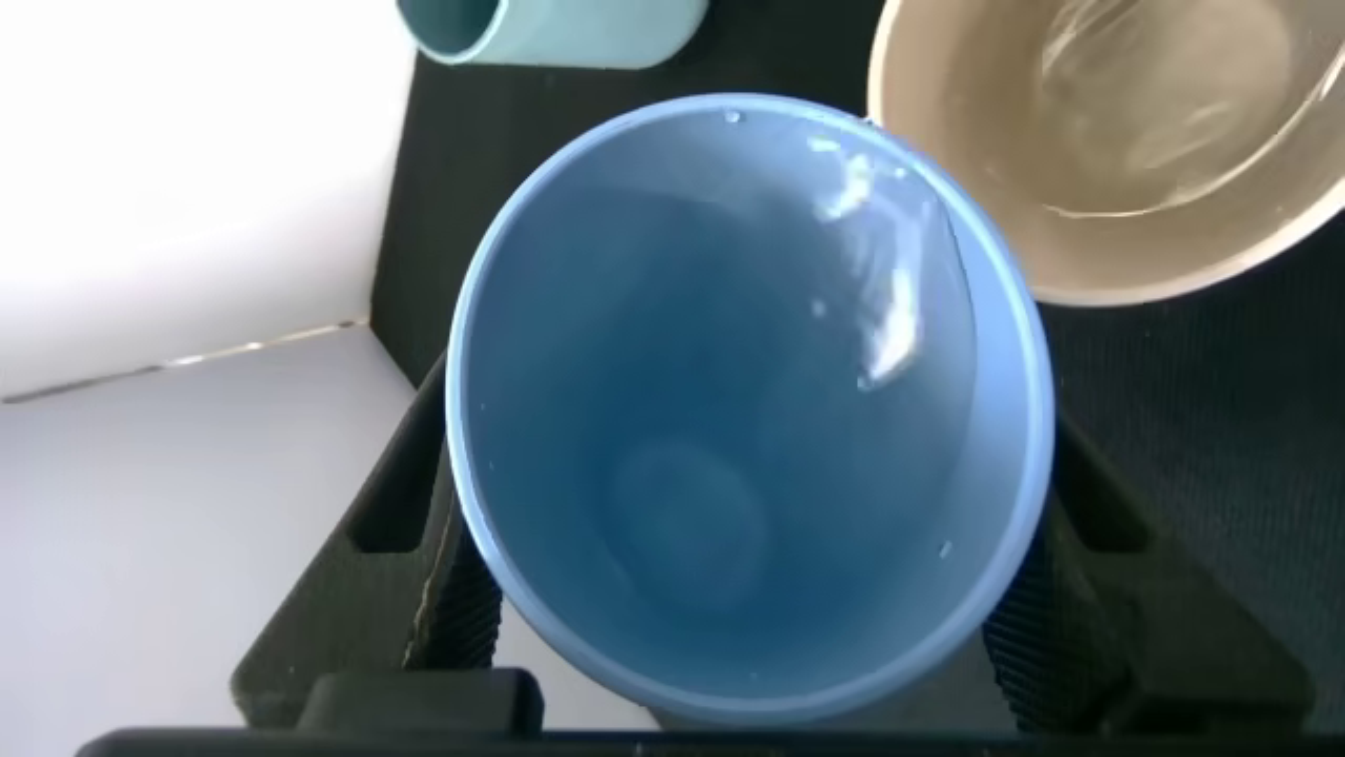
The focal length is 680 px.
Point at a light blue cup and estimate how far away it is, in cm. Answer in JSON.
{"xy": [520, 32], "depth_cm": 20.9}
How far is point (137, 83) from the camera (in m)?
0.33
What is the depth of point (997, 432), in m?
0.08
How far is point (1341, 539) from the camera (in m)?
0.18
